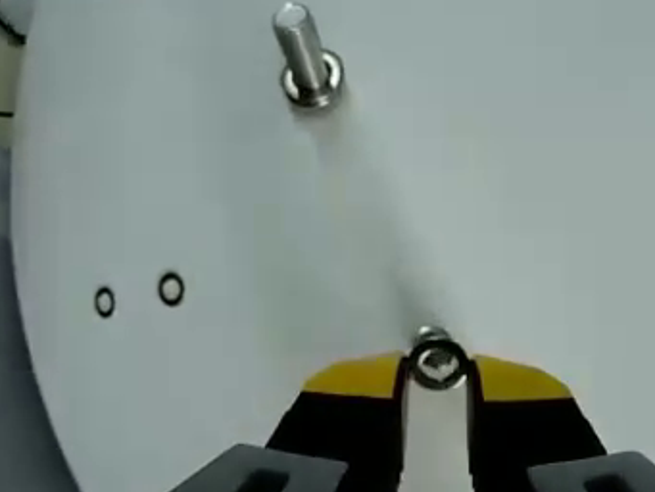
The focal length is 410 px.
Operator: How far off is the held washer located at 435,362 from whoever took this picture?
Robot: ~13.4 cm
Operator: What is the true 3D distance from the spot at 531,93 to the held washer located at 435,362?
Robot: ~16.8 cm
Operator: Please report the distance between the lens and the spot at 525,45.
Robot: ~21.0 cm
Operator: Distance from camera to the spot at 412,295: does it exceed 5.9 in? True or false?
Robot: True
